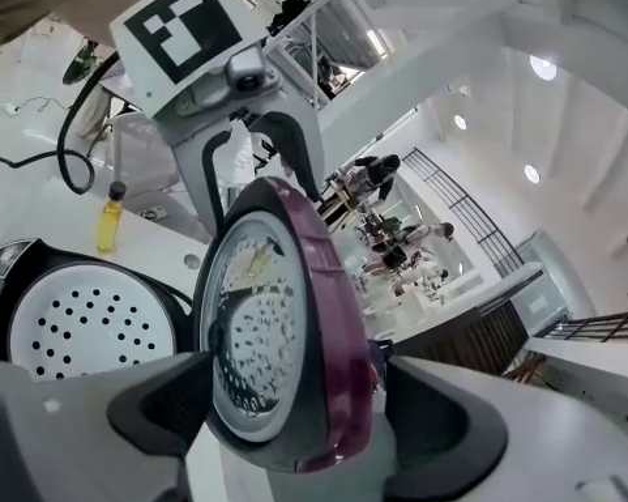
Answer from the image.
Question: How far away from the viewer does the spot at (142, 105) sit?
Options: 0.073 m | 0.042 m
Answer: 0.073 m

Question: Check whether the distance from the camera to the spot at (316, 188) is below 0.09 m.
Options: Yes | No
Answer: No

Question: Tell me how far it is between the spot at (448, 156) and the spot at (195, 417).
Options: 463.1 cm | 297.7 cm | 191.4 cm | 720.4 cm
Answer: 720.4 cm

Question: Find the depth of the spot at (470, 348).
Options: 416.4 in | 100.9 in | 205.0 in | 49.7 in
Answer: 100.9 in

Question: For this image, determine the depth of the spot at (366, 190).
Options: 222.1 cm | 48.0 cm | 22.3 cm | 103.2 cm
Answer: 222.1 cm

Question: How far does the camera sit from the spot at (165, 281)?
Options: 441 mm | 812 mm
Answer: 441 mm

